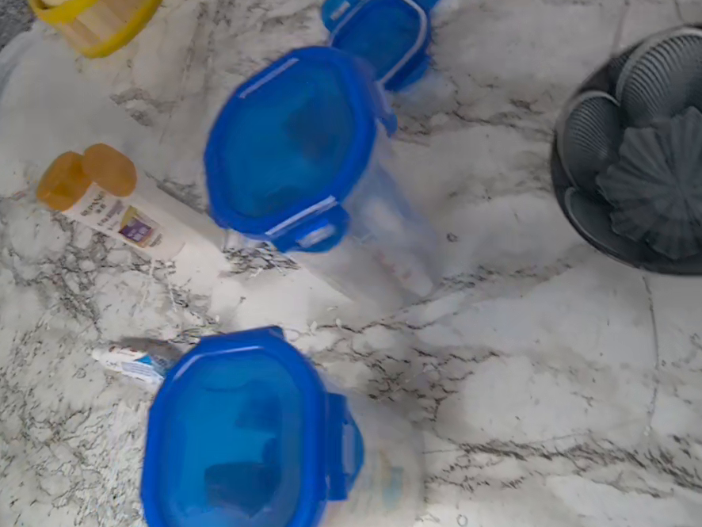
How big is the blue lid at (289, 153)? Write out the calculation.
Physical span ≈ 8.4 cm
Edge pixels: (250, 236), (340, 50)
Span in the image = √((340 − 250)² + (236 − 50)²) = 207 px
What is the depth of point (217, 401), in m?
0.21
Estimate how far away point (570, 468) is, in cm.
27.0
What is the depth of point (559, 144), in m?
0.27
